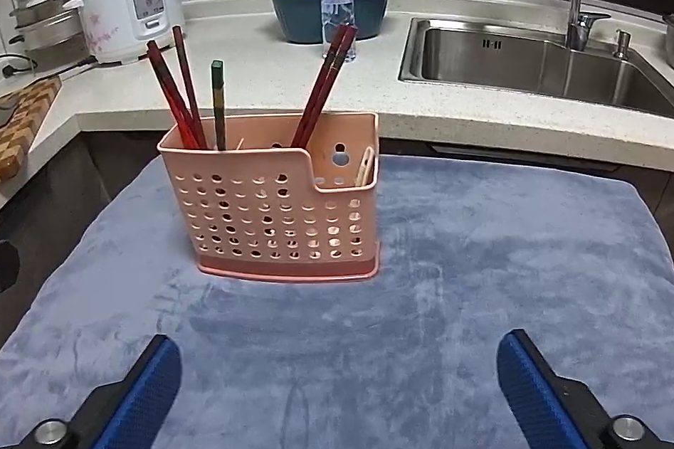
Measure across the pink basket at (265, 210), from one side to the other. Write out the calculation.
Real size ~ 15.6 cm
Edge pixels: (268, 115), (269, 281)
Size in pixels = sqrt((269 - 268)**2 + (281 - 115)**2) = 166 px
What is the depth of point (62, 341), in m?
0.36
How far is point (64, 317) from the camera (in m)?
0.39
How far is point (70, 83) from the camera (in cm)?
80.8
